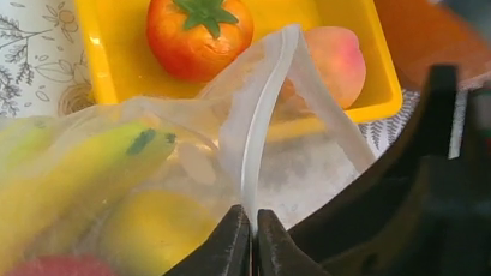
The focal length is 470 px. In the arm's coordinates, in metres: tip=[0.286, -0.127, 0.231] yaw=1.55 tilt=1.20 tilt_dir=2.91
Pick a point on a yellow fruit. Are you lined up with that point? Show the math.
Yellow fruit: at (159, 227)
Where the gripper would land if it went straight down: (115, 256)
Gap right in the image ~ -0.004 m
Gap up in the image ~ 0.007 m
Image right, in the arm's axes = (cos(yaw), sin(yaw)) = (cos(1.55), sin(1.55)) = (0.021, 1.000)
Image up, in the arm's axes = (-sin(yaw), cos(yaw)) = (-1.000, 0.021)
Move = gap right * image right + gap up * image up = -0.004 * (0.021, 1.000) + 0.007 * (-1.000, 0.021) = (-0.007, -0.004) m
New position = tip + move = (0.286, -0.127) + (-0.007, -0.004) = (0.279, -0.131) m
Length of the move = sqrt((-0.007)**2 + (-0.004)**2) = 0.008 m
Lined up (within 0.02 m)? 0.008 < 0.02, so yes
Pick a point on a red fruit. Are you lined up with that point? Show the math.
Red fruit: at (48, 275)
Where the gripper would land if it went straight down: (115, 256)
Gap right in the image ~ -0.050 m
Gap up in the image ~ -0.016 m
Image right, in the arm's axes = (cos(yaw), sin(yaw)) = (cos(1.55), sin(1.55)) = (0.021, 1.000)
Image up, in the arm's axes = (-sin(yaw), cos(yaw)) = (-1.000, 0.021)
Move = gap right * image right + gap up * image up = -0.050 * (0.021, 1.000) + (-0.016) * (-1.000, 0.021) = (0.015, -0.050) m
New position = tip + move = (0.286, -0.127) + (0.015, -0.050) = (0.301, -0.177) m
Length of the move = sqrt(0.015**2 + (-0.050)**2) = 0.052 m
Lined up (within 0.02 m)? 0.052 >= 0.02, so no
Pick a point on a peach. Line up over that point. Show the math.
Peach: at (334, 47)
Where the gripper would land if it went straight down: (115, 256)
Gap right in the image ~ 0.134 m
Gap up in the image ~ 0.156 m
Image right, in the arm's axes = (cos(yaw), sin(yaw)) = (cos(1.55), sin(1.55)) = (0.021, 1.000)
Image up, in the arm's axes = (-sin(yaw), cos(yaw)) = (-1.000, 0.021)
Move = gap right * image right + gap up * image up = 0.134 * (0.021, 1.000) + 0.156 * (-1.000, 0.021) = (-0.153, 0.137) m
New position = tip + move = (0.286, -0.127) + (-0.153, 0.137) = (0.133, 0.010) m
Length of the move = sqrt((-0.153)**2 + 0.137**2) = 0.205 m
Lined up already (within 0.02 m)? 0.205 >= 0.02, so no
